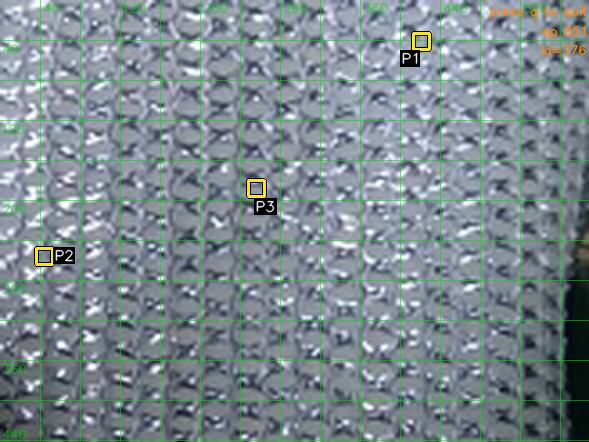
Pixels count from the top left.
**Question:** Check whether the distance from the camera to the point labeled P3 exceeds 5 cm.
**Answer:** Yes

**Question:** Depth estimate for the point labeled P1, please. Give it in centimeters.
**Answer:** 8.8

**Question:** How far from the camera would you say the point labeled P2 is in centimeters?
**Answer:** 8.0

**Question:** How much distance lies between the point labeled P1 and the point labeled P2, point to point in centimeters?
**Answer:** 4.7

